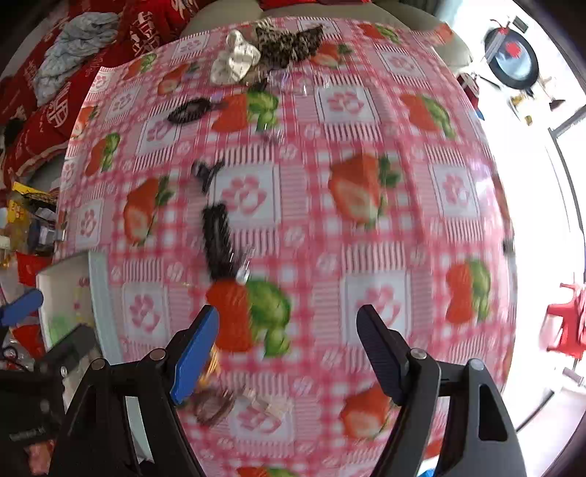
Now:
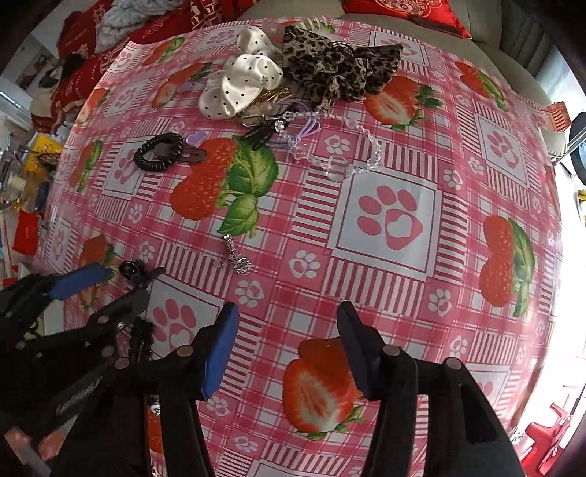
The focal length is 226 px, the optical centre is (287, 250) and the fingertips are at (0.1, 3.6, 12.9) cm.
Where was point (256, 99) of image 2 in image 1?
[248, 70]
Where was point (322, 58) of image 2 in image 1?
[281, 41]
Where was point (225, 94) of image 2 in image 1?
[231, 68]
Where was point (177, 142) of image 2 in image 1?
[204, 101]
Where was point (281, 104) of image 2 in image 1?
[263, 71]
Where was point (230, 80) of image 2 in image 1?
[234, 60]
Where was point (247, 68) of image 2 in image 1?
[243, 52]
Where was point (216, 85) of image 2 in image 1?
[221, 67]
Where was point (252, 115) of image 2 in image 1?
[249, 79]
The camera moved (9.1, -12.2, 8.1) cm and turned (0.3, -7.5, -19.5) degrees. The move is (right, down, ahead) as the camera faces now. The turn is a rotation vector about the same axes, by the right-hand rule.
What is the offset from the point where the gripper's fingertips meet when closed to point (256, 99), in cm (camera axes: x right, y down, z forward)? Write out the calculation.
Same point in image 1: (248, 70)
Lens distortion: too large to triangulate
Depth by eye: about 16.2 cm
Right of the camera: about -2.6 cm
Down from the camera: about -13.0 cm
Offset = (right, down, depth) - fingertips = (-2.6, -13.0, 16.2) - (0.1, 3.6, 12.9) = (-2.7, -16.6, 3.3) cm
Would closing now pinch that exact spot? no
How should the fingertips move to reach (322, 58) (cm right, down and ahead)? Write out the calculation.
Same point in image 1: (281, 41)
Lens distortion: too large to triangulate
Depth by eye: about 13.4 cm
Right of the camera: about 2.9 cm
Down from the camera: about -15.9 cm
Offset = (right, down, depth) - fingertips = (2.9, -15.9, 13.4) - (0.1, 3.6, 12.9) = (2.8, -19.5, 0.5) cm
Would closing now pinch that exact spot? no
